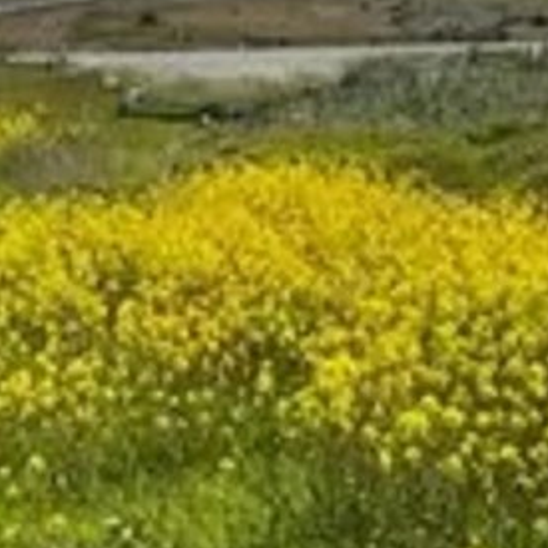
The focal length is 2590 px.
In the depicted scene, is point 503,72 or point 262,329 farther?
point 503,72

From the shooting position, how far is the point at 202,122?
4555 centimetres

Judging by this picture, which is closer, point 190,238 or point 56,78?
point 190,238

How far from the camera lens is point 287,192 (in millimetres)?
22975

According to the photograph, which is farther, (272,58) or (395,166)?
(272,58)

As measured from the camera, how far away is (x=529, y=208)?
21575mm

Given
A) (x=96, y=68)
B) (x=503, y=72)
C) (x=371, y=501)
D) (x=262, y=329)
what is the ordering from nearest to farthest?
(x=371, y=501), (x=262, y=329), (x=503, y=72), (x=96, y=68)

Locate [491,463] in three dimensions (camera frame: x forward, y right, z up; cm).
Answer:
(1073, 90, -78)

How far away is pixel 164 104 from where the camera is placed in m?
50.1

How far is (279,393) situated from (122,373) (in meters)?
0.89

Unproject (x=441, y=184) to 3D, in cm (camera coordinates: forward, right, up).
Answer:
(2822, 183, 98)

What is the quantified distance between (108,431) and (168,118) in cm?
3397

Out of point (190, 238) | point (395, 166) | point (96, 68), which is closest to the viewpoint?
point (190, 238)

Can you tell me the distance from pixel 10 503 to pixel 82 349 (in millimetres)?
3258

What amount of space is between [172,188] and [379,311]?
12124 millimetres

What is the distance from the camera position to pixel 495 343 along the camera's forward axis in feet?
44.6

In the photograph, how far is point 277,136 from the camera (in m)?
36.2

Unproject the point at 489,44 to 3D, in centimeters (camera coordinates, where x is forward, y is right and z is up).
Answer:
(7566, 631, 671)

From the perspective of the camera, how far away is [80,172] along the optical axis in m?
33.7

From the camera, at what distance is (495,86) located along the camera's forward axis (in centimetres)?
4572

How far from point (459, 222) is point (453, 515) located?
30.9 feet

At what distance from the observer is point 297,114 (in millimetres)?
42934

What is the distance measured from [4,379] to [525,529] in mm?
5258
